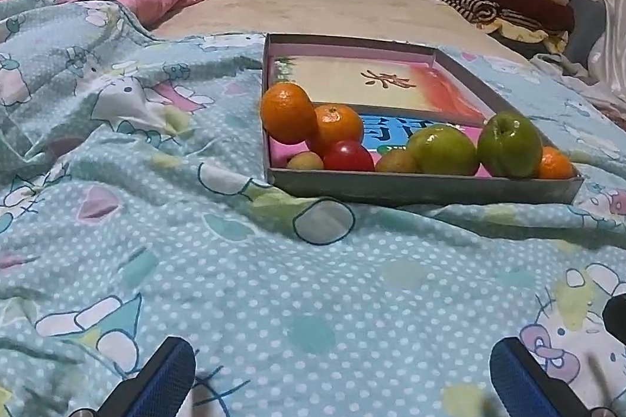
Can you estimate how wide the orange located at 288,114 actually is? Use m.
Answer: 0.032
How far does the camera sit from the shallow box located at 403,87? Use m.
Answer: 0.346
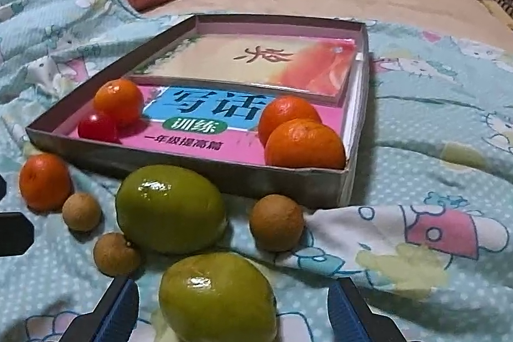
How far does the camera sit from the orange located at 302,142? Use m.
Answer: 0.160
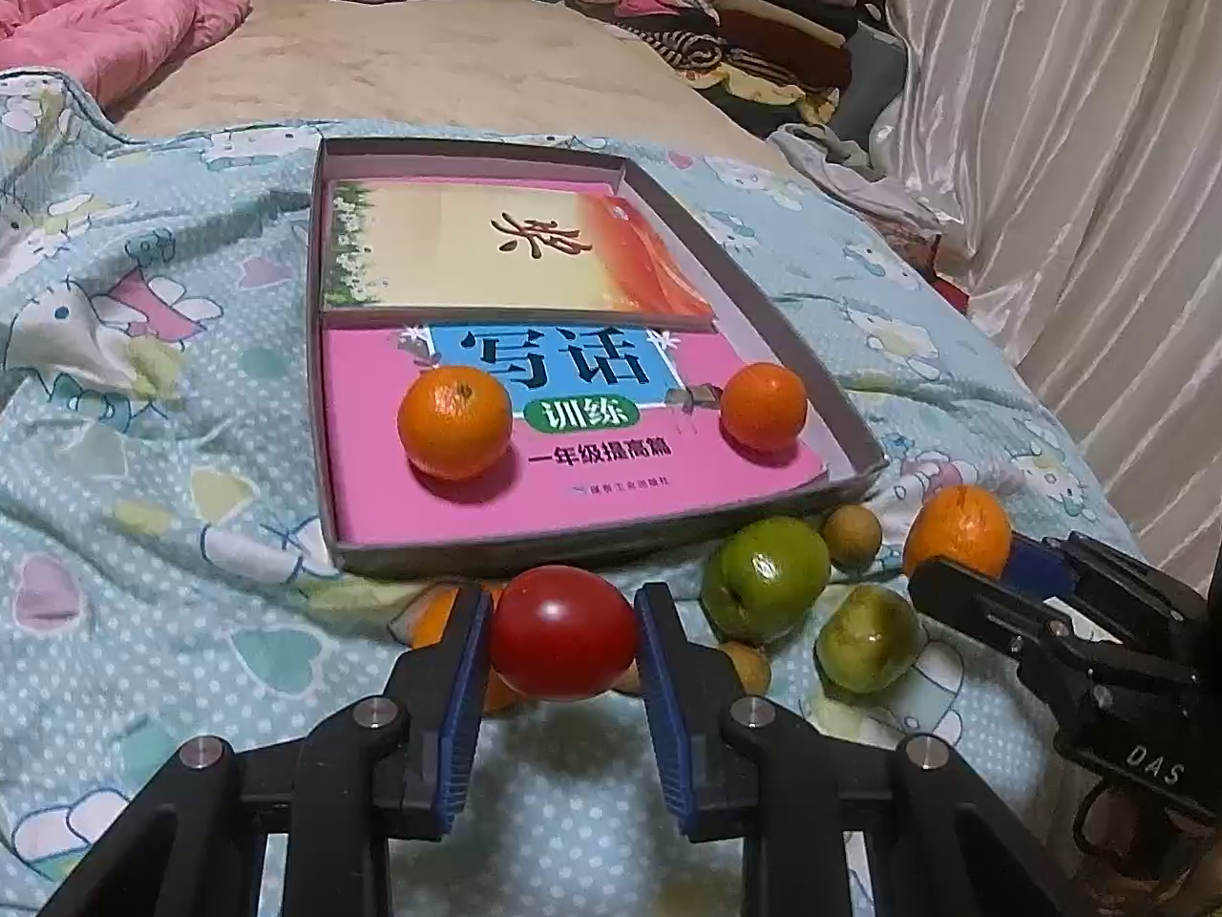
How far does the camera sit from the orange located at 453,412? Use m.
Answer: 0.185
